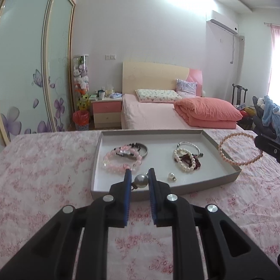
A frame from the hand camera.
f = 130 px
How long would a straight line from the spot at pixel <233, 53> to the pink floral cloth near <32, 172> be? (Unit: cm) 360.0 cm
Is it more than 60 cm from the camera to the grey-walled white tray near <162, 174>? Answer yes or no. no
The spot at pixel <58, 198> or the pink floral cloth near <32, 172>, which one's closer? the spot at pixel <58, 198>
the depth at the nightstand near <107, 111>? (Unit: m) 1.926 m
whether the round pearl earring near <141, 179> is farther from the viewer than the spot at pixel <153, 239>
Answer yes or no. no
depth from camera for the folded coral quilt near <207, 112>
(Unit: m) 1.154 m
